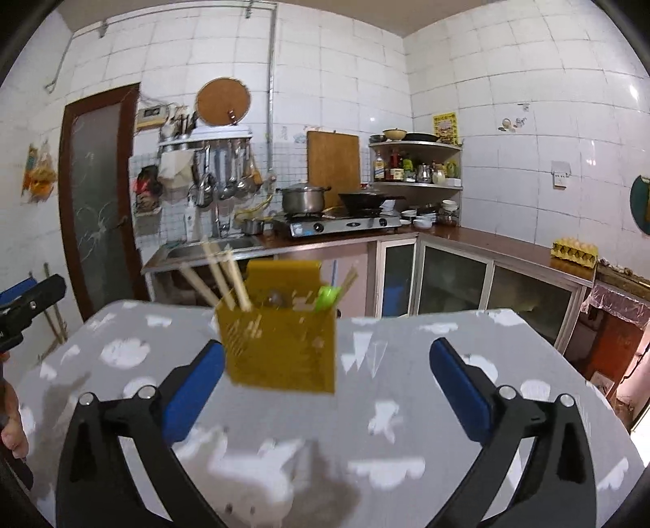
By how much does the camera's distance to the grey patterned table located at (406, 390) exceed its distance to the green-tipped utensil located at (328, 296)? 0.04 m.
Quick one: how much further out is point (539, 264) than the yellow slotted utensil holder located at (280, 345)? 0.53 m.
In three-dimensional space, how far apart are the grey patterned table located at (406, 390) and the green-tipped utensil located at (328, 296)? 0.18 m.
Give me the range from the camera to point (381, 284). 1.48 m.
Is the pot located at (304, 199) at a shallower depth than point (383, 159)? Yes.
